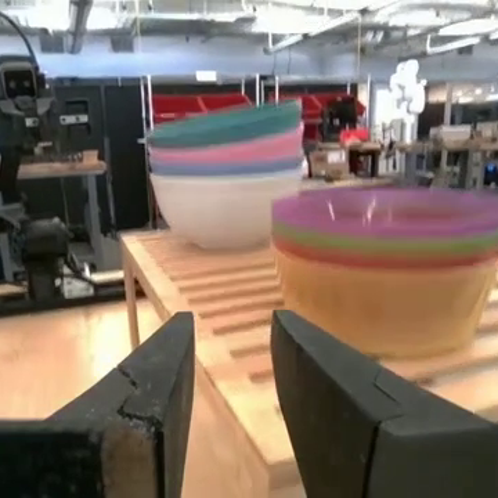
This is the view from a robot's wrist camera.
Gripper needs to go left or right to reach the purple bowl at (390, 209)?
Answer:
Right.
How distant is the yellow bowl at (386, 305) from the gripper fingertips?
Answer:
Approximately 0.129 m.
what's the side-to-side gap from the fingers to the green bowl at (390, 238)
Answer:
0.079 m to the right.
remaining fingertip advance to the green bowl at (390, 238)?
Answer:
Approximately 0.091 m.
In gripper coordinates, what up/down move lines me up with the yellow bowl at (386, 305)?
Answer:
0.041 m down.
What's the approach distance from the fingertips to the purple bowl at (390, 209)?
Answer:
Approximately 0.169 m.
